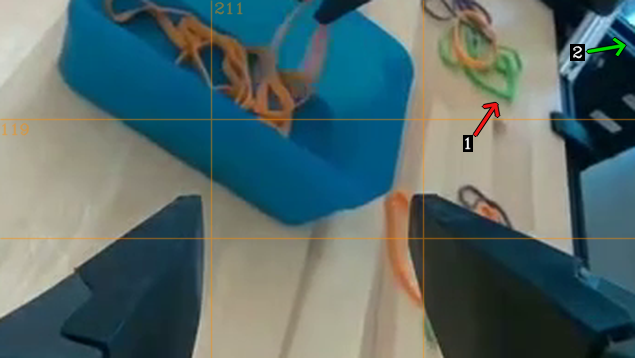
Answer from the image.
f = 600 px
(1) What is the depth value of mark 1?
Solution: 54.7 cm
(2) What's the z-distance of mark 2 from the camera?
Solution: 74.6 cm
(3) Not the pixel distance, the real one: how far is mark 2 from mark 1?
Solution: 30.2 cm
